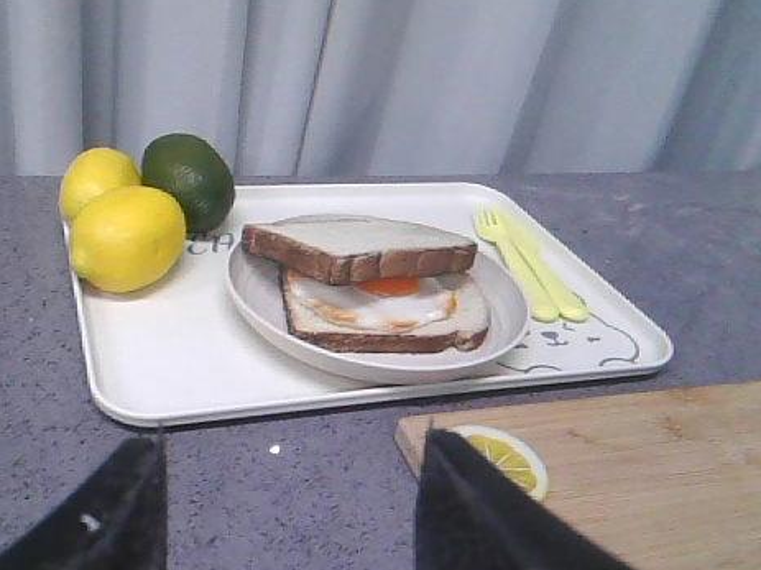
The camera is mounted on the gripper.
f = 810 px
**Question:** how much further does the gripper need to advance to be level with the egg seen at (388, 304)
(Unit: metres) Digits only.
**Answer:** 0.372

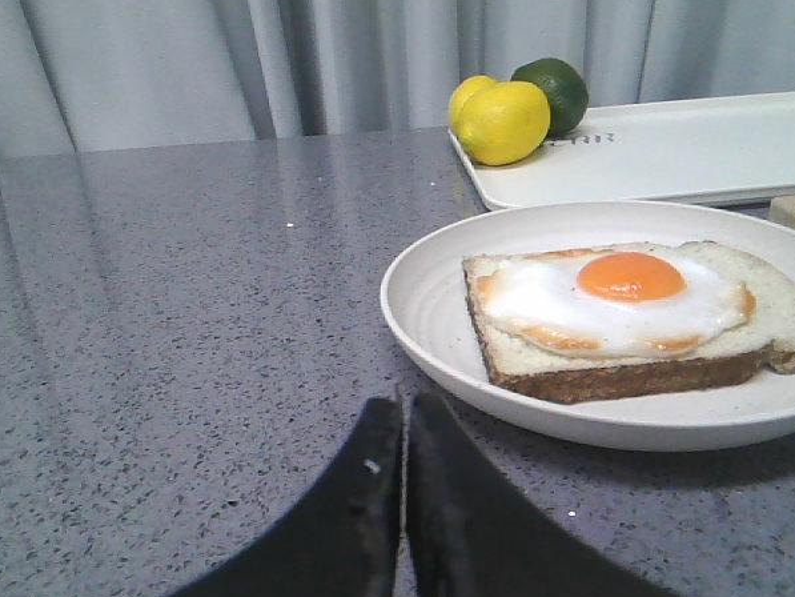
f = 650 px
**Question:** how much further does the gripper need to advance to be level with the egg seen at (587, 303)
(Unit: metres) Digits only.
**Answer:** 0.145

